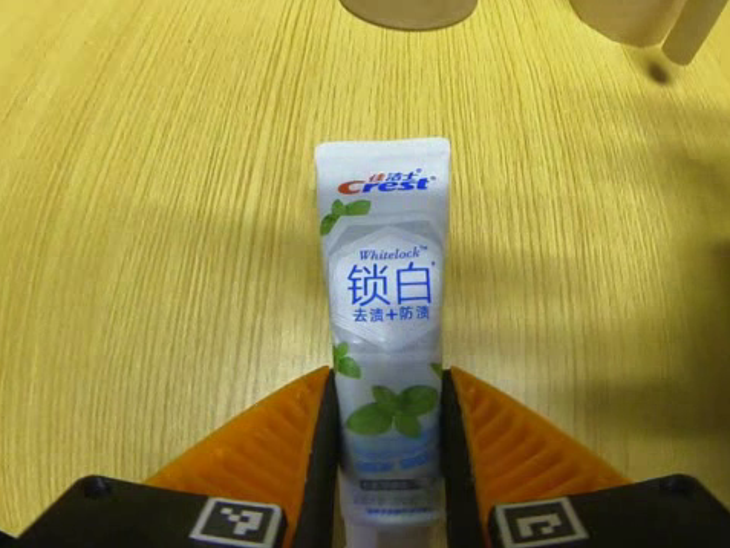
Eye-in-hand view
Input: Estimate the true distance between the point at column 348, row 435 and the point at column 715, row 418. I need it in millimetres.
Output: Approximately 182 millimeters
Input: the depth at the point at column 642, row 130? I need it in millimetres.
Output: Approximately 237 millimeters
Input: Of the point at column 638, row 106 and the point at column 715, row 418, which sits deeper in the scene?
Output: The point at column 638, row 106
